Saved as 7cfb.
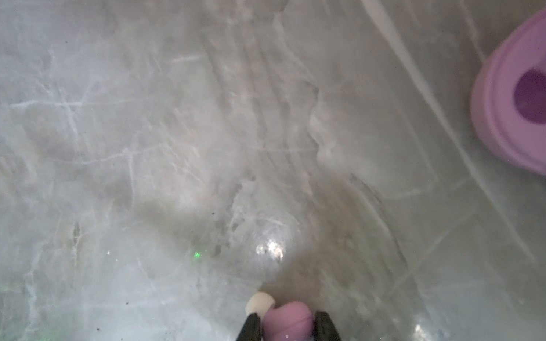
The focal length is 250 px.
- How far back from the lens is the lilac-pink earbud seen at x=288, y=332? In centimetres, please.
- Looks like 8.6 cm.
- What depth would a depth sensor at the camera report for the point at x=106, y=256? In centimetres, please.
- The depth is 12.7 cm.
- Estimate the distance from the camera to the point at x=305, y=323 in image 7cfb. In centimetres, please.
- The point at x=305, y=323 in image 7cfb sits about 8.8 cm away.
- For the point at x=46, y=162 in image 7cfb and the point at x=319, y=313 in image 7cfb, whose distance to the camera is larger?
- The point at x=46, y=162 in image 7cfb lies farther out.
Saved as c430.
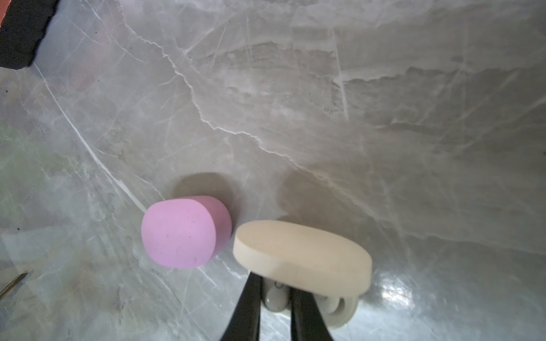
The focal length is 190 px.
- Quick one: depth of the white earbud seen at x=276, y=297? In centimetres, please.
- The white earbud seen at x=276, y=297 sits about 7.9 cm away.
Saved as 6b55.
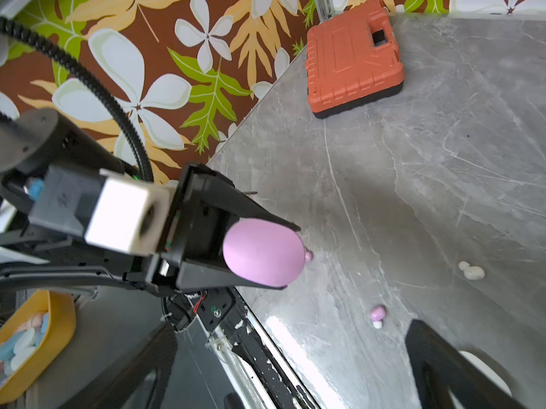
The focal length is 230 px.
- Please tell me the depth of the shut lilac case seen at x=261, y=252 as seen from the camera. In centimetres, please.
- Its depth is about 15.8 cm.
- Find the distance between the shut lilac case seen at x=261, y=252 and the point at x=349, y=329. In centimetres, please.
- The distance is about 25.5 cm.
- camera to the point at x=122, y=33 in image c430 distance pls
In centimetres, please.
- 16.7 cm.
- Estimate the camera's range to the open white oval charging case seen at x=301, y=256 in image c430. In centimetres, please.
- The camera is 7.0 cm from the open white oval charging case seen at x=301, y=256 in image c430.
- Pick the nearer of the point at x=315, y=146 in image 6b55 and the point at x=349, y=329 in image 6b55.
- The nearer one is the point at x=349, y=329 in image 6b55.
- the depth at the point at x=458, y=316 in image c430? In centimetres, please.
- I'd say 9.5 cm.
